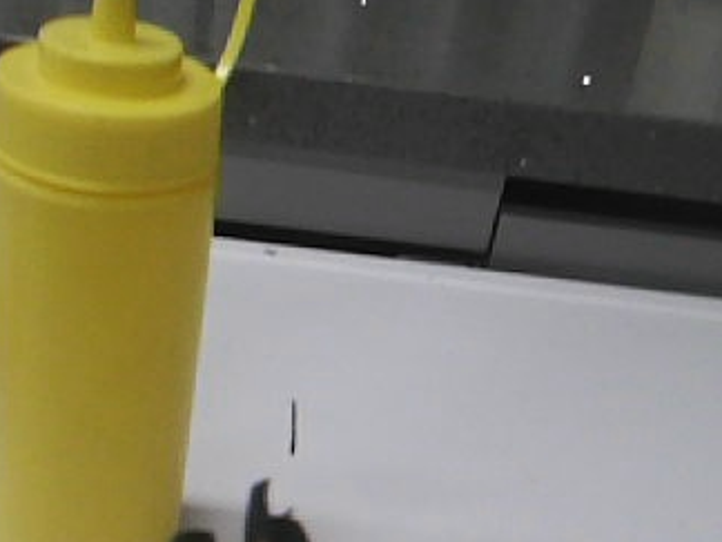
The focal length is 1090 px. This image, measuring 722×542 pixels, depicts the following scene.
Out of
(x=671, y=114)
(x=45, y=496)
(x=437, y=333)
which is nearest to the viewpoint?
(x=45, y=496)

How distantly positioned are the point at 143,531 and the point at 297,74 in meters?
0.28

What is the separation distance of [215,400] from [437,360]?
0.371 feet

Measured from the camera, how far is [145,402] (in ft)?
0.99

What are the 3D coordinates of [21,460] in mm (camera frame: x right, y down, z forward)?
(-98, 55, 306)

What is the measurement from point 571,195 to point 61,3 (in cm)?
29.4

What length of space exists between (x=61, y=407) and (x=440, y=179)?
32.5 centimetres

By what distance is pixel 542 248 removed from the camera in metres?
0.61

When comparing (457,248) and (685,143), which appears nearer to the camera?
(685,143)

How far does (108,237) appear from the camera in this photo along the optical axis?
27.2cm

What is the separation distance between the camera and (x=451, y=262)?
1.997 ft

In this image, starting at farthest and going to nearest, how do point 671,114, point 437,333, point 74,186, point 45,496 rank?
point 671,114
point 437,333
point 45,496
point 74,186

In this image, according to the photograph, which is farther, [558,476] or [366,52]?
[366,52]

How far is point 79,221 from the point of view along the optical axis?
0.27 meters

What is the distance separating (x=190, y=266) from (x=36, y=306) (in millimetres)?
42

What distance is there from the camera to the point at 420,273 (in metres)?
0.58

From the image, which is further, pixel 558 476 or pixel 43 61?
pixel 558 476

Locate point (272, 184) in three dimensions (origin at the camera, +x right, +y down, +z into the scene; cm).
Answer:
(-4.6, -4.6, 58.0)

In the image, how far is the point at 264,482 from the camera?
0.41 m

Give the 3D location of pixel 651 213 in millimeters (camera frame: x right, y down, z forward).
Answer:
(151, -30, 605)

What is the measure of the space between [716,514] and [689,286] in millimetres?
199

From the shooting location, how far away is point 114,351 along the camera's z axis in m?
0.29

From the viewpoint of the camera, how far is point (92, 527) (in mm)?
315
